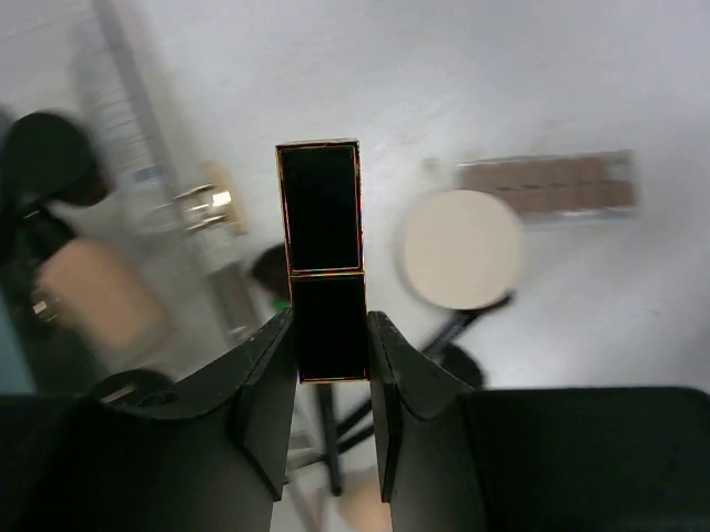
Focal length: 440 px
In the camera image, which one lacks the other on its left side: the angular black compact @ (318, 171) or the beige bottle @ (87, 283)?

the beige bottle

To nest the beige bottle @ (87, 283) onto the angular black compact @ (318, 171), which horizontal direction must the beige bottle @ (87, 283) move as the camera sees it: left or right?

right

With equal real widths, which would appear narrower in the image: the angular black compact @ (318, 171) or the beige bottle @ (87, 283)?

the beige bottle

If a background remover erased everything farther away than the nearer of the beige bottle @ (87, 283) and the angular black compact @ (318, 171), would the beige bottle @ (87, 283) be erased?

yes

